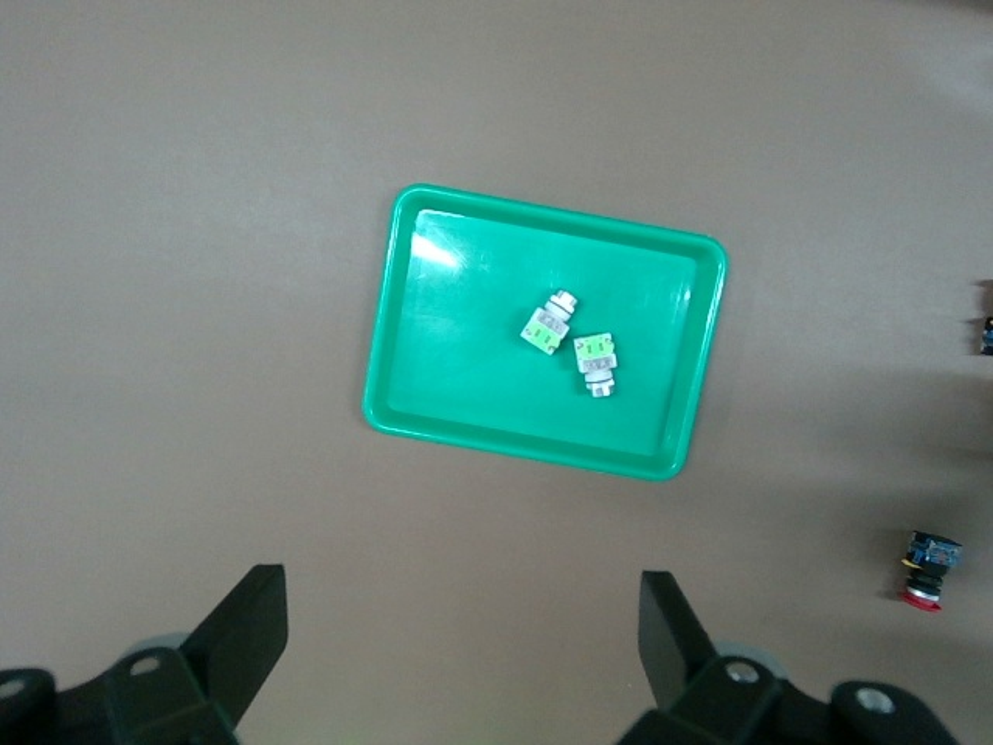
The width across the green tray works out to 335mm.
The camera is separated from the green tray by 619mm.
